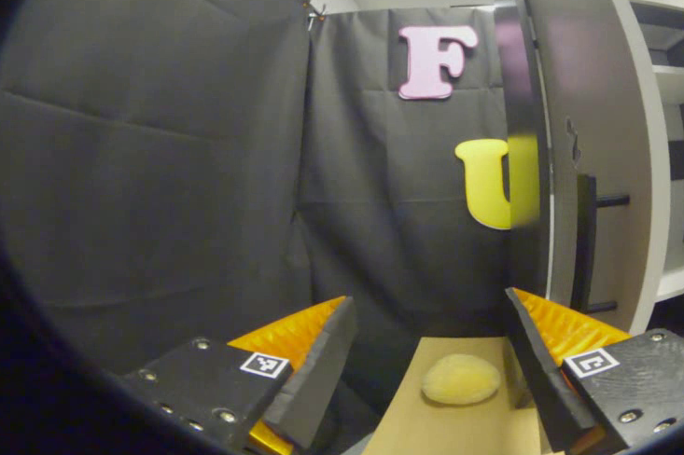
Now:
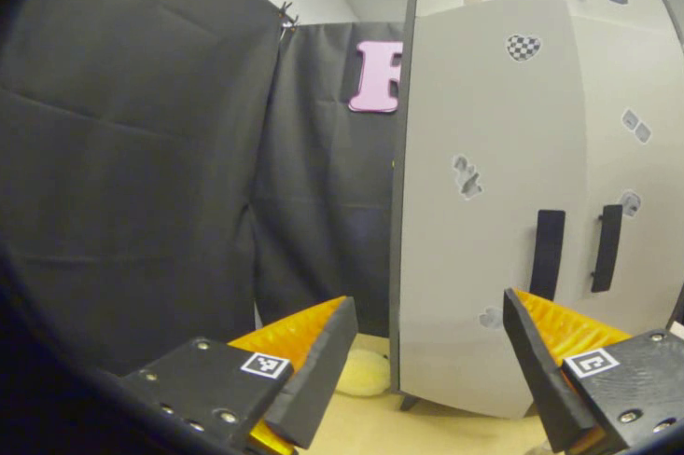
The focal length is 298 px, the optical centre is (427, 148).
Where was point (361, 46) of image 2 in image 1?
[403, 31]
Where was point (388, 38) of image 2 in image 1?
[431, 23]
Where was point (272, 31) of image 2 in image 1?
[299, 21]
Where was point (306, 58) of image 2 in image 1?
[343, 47]
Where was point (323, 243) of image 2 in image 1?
[388, 246]
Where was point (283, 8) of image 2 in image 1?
out of view
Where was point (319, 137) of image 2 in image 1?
[371, 130]
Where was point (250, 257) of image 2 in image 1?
[305, 270]
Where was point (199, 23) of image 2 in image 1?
[225, 9]
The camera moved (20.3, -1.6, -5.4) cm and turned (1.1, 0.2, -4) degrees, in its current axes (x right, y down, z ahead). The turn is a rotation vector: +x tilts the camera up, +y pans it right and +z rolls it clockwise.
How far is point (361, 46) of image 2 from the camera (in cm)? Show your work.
In image 1: (403, 31)
Lens distortion: too large to triangulate
Depth by eye ≈ 110.3 cm
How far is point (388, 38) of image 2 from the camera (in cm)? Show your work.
In image 1: (431, 23)
Lens distortion: too large to triangulate
Depth by eye ≈ 112.9 cm
